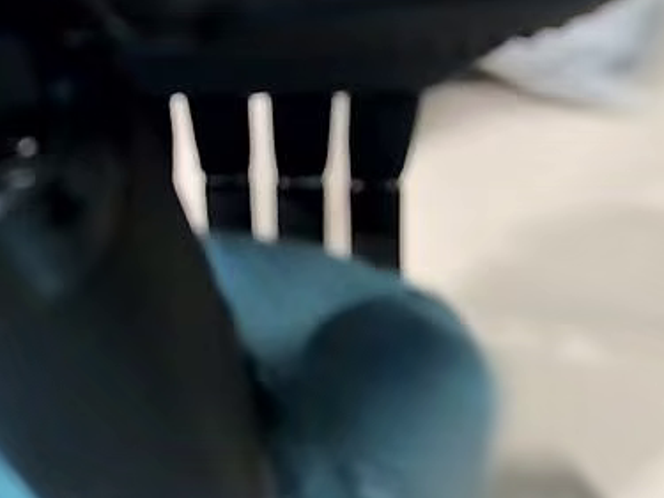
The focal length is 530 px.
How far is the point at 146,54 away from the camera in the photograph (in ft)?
0.193

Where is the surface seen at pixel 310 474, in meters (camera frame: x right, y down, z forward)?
(-0.004, 0.036, 0.091)

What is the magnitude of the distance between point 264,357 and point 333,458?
0.020 m

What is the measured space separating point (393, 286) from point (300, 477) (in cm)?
3.7

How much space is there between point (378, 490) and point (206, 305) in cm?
4.9

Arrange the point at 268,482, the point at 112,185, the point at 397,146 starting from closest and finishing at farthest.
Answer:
the point at 112,185 < the point at 268,482 < the point at 397,146

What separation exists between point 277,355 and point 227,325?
0.062 ft

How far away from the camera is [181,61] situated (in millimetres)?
62

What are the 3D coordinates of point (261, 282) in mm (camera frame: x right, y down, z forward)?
(-14, 6, 102)

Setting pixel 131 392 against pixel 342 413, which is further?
pixel 342 413

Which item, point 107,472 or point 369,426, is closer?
point 107,472

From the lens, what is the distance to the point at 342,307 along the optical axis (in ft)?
0.323

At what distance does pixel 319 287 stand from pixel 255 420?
1.13 inches

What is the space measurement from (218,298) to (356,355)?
32 millimetres

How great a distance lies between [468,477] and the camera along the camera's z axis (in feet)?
0.356

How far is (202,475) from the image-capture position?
0.075 m

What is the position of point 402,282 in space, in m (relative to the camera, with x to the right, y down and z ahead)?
(0.013, 0.006, 0.106)

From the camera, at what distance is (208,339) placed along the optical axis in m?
0.069

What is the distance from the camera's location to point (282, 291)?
0.101 metres

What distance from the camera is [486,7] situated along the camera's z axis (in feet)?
0.198

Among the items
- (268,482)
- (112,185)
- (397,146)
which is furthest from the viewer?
(397,146)

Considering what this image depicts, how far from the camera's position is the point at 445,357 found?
0.101 m

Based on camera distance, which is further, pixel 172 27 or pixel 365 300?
pixel 365 300
